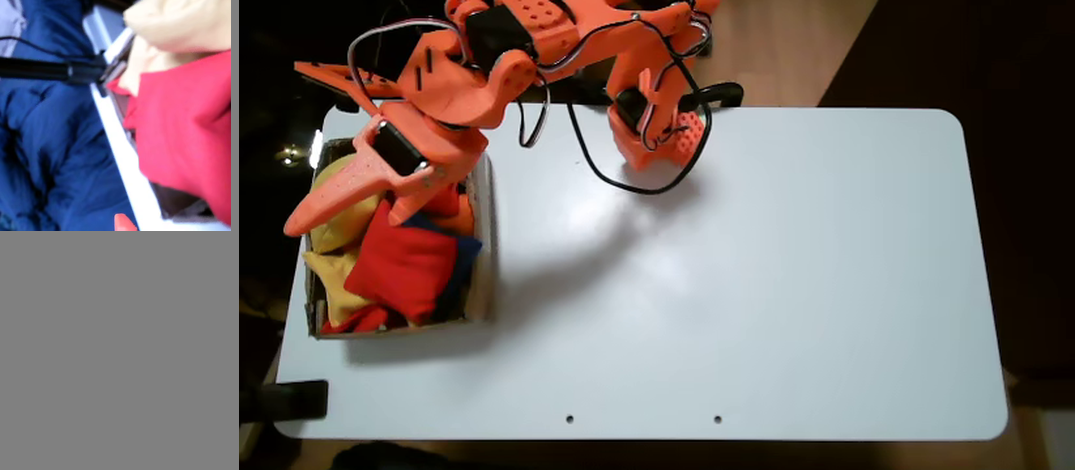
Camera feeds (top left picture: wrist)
The range from the camera to the spot at (68, 171) is 44.1 centimetres.
The camera sees the spot at (96, 64) at a depth of 27.1 centimetres.
The segment joining the spot at (75, 22) and the spot at (34, 147) has a length of 29.5 centimetres.
